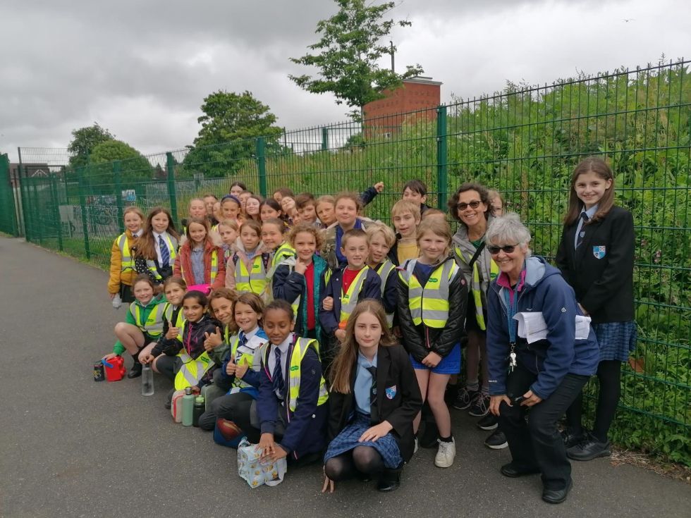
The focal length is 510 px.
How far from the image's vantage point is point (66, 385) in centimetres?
515

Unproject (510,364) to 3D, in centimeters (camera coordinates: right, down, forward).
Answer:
(104, 66, 323)

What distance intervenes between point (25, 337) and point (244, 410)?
185 inches

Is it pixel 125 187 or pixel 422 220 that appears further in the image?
pixel 125 187

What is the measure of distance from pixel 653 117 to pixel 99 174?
1143 cm

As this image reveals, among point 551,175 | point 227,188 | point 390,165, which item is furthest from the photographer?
point 227,188

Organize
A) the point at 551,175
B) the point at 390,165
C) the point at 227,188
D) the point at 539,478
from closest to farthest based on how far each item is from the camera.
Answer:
1. the point at 539,478
2. the point at 551,175
3. the point at 390,165
4. the point at 227,188

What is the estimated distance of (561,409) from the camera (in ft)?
9.89

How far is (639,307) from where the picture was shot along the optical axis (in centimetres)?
373

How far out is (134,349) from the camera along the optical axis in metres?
5.33

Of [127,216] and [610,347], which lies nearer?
[610,347]

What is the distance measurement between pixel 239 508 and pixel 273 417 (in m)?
0.61

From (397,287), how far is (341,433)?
3.61ft

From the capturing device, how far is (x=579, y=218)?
11.2 feet

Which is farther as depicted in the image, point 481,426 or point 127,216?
point 127,216

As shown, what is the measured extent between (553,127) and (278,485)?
323 cm

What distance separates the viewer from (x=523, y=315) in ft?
9.93

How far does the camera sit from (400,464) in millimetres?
3215

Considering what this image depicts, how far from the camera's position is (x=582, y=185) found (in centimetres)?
329

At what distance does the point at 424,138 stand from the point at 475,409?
2.48 meters

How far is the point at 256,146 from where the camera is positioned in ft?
24.5

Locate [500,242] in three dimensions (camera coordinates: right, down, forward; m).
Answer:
(0.91, -0.10, 3.03)

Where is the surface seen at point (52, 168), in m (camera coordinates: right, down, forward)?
(-9.44, -2.93, 16.56)
